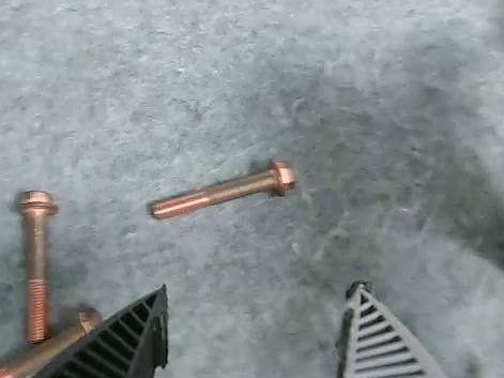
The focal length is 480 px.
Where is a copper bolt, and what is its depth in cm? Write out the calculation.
Position in the image: (224, 192)
Endpoints: (147, 203), (293, 174)
Span in the image = sqrt((293 - 147)**2 + (203 - 174)**2) = 149 px
Physical span ~ 7.7 cm
Distance from the camera = focal length * physical span / span in the image = 480 * 7.7 / 149 = 24.8 cm
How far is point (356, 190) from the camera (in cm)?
25.5
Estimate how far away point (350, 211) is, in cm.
25.2
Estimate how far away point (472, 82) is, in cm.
27.5
